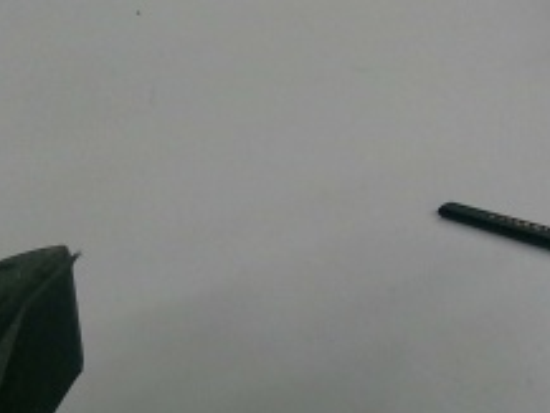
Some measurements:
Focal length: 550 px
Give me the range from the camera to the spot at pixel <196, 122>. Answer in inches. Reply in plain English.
Maybe 8.2 inches.
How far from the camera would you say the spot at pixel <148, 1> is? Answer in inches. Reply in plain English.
Roughly 10.2 inches from the viewpoint.
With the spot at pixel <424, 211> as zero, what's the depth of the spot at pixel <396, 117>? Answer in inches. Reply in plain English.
by 1.1 inches
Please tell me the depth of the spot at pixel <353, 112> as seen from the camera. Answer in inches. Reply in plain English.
8.3 inches, roughly.
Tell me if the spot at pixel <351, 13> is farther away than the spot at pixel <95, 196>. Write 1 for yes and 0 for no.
1
